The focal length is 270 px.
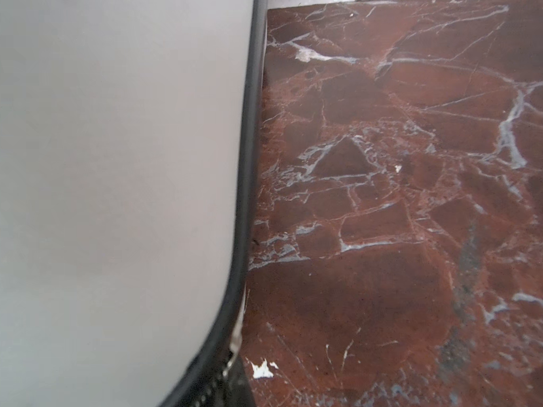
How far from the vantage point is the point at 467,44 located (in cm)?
29.2

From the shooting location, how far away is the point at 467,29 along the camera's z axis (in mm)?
304

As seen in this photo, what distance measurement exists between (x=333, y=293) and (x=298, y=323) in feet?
0.094

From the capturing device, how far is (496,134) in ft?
0.772

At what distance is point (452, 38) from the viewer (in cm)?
30.0

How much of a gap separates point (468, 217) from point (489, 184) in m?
0.030

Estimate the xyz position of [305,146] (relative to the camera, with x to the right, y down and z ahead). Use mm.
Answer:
(27, -46, 245)

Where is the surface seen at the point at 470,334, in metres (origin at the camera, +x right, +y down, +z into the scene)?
(0.103, 0.066, 0.166)

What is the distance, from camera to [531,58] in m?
0.274

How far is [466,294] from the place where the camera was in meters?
0.177

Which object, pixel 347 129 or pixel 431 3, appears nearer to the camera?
pixel 347 129

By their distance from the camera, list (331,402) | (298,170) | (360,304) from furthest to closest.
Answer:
1. (298,170)
2. (360,304)
3. (331,402)

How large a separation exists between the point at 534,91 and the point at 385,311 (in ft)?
0.686

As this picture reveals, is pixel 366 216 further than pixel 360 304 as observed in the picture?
Yes

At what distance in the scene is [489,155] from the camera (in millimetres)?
226

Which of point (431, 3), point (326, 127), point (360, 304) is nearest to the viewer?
point (360, 304)

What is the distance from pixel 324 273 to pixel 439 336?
65 mm

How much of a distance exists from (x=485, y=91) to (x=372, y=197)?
0.444ft

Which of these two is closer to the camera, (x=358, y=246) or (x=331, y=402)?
(x=331, y=402)

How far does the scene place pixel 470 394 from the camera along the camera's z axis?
152 millimetres

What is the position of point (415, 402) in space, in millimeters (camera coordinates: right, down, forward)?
(70, 94, 150)

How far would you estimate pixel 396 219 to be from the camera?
0.668 feet

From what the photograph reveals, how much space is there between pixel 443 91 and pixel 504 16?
0.114 m
